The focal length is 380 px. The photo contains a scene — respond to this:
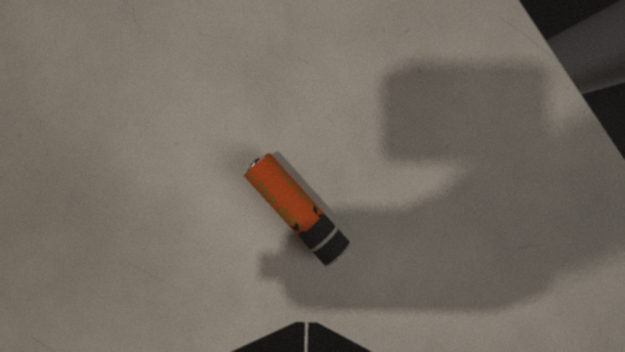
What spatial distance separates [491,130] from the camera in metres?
0.167

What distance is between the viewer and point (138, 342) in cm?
16.2

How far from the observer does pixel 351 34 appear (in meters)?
0.164

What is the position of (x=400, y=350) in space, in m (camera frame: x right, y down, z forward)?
(0.038, 0.076, 0.166)

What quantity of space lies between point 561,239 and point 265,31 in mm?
157

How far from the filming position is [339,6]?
0.164m

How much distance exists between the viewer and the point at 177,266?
16.2cm

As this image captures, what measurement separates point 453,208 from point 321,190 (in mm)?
58

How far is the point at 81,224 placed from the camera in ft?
0.527

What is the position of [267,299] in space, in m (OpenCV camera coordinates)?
(-0.019, 0.053, 0.164)

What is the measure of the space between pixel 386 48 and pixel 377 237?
81 mm

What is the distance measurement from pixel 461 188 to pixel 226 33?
0.397ft

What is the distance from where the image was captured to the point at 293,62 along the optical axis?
163 millimetres

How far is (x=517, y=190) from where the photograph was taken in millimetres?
167
